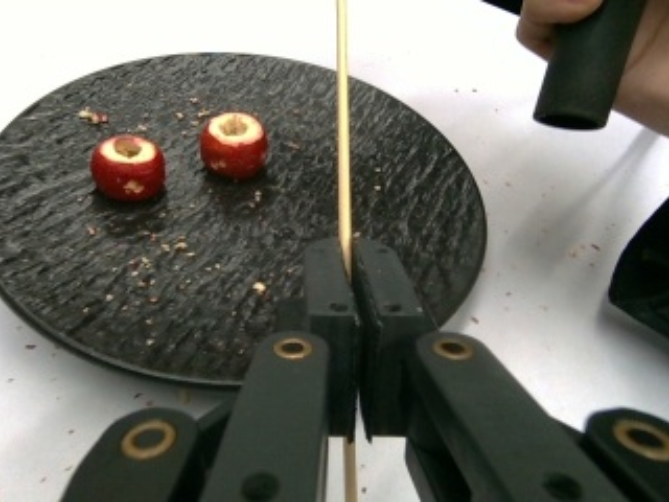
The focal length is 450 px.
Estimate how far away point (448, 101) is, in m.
0.307
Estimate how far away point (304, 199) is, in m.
0.206
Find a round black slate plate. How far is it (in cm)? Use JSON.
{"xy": [128, 277], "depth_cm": 15.9}
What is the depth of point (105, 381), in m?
0.146
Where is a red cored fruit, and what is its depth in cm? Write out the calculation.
Pixel: (128, 162)
Edges: (90, 167), (164, 167)
Apparent size = 164 - 90 = 74 px
Real size: about 2.8 cm
Depth = focal length * real size / apparent size = 450 * 2.8 / 74 = 17.0 cm
